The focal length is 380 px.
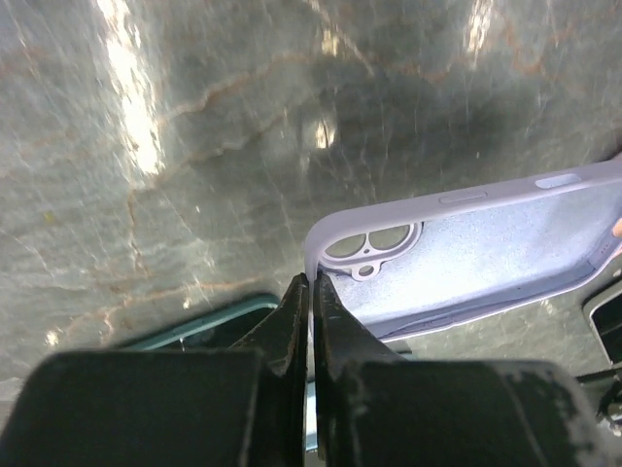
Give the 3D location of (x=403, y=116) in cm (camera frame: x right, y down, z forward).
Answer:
(4.0, -5.4, 17.3)

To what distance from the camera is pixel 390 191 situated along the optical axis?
196 mm

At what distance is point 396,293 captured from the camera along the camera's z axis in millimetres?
167

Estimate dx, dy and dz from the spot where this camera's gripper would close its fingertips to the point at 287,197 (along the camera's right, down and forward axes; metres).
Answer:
(-0.012, -0.037, 0.033)

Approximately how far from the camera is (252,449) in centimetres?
3.6

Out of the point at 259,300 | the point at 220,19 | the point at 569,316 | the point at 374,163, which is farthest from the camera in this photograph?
the point at 569,316

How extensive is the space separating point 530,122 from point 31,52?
214 mm

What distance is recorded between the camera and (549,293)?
0.187 metres

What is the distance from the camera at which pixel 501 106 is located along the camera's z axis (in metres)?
0.183

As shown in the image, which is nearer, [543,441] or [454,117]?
[543,441]

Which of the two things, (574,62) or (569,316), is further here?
(569,316)

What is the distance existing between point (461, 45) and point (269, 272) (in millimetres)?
141

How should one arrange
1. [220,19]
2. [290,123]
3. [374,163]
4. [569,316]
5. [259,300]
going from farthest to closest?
[569,316] → [259,300] → [374,163] → [290,123] → [220,19]

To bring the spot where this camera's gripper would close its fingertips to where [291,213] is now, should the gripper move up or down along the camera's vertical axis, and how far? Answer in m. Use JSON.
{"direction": "up", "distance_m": 0.029}

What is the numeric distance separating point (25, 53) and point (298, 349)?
13.3 centimetres

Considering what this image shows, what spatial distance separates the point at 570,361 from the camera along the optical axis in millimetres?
375

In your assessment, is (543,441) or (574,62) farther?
(574,62)

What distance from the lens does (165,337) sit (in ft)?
0.676

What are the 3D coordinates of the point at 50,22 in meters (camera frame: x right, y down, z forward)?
(-0.086, -0.069, 0.122)

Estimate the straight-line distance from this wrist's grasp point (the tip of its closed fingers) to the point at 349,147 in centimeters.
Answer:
6.6

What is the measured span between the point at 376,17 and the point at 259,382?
0.488ft

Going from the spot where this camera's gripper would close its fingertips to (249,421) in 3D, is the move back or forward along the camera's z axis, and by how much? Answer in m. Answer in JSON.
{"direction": "back", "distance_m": 0.116}

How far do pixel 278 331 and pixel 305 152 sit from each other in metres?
0.101

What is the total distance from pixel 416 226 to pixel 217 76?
0.307 feet

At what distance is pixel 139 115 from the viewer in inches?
5.68

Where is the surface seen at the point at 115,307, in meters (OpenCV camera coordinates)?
(-0.104, 0.037, 0.195)

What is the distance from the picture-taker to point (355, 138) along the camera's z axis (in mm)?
173
